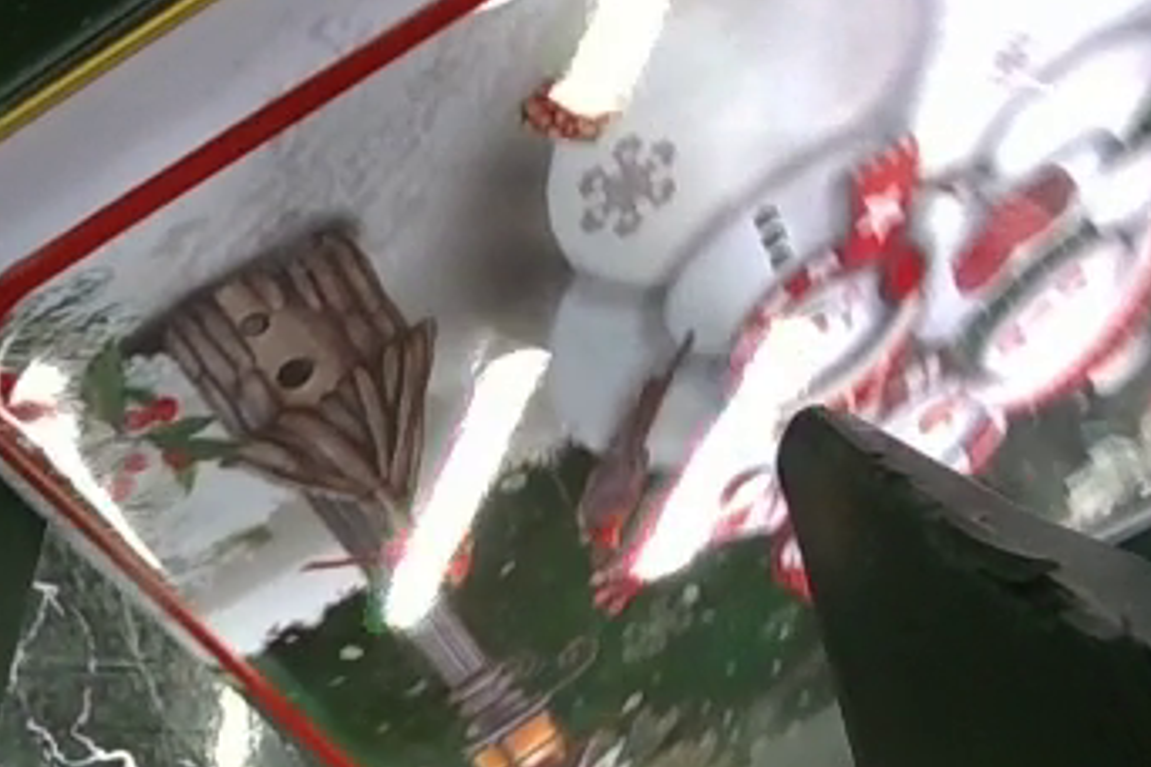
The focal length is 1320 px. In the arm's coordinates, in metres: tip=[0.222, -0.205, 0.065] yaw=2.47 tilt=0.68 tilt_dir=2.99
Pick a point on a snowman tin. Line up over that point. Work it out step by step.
Snowman tin: pixel (684, 8)
Spot straight below the gripper: (422, 441)
Error right in the picture ≈ 0.015 m
Error up in the picture ≈ 0.053 m
Picture right, in the arm's axes = (cos(yaw), sin(yaw)) = (cos(2.47), sin(2.47)) = (-0.783, 0.622)
Picture up, in the arm's axes = (-sin(yaw), cos(yaw)) = (-0.622, -0.783)
Move = error right * picture right + error up * picture up = 0.015 * (-0.783, 0.622) + 0.053 * (-0.622, -0.783) = (-0.045, -0.032) m
New position = tip + move = (0.222, -0.205) + (-0.045, -0.032) = (0.177, -0.237) m
Length of the move = sqrt((-0.045)^2 + (-0.032)^2) = 0.055 m
Lined up before moving (within 0.02 m)? 0.055 >= 0.02, so no
